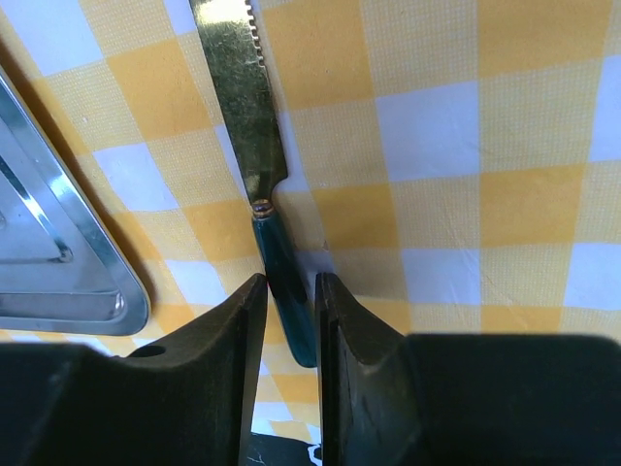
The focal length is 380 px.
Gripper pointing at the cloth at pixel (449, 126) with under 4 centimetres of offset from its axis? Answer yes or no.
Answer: No.
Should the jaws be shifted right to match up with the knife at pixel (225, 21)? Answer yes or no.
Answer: No.
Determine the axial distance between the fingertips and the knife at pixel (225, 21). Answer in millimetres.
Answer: 24 millimetres.
